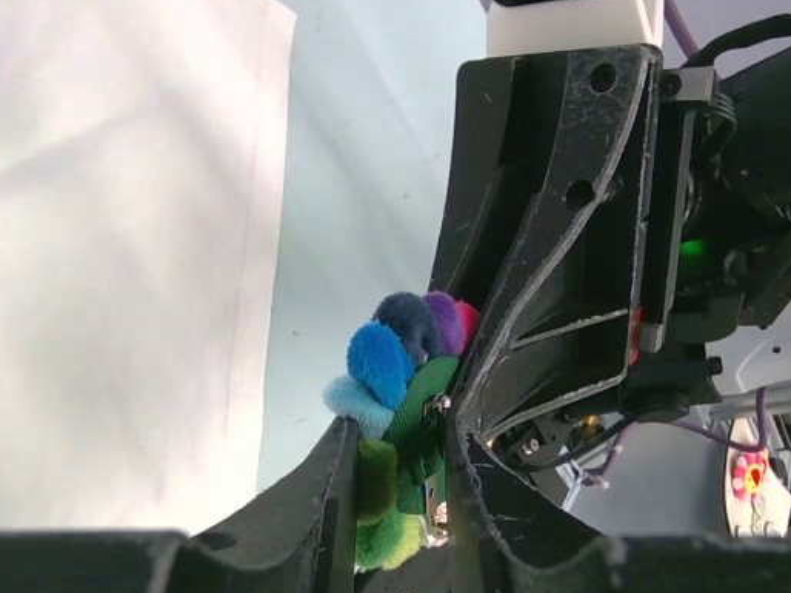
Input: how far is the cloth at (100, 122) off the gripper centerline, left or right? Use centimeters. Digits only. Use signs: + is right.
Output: -15.9
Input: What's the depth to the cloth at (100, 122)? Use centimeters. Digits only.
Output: 31.0
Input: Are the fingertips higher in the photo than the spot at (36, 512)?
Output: yes
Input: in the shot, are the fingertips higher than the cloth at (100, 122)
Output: no
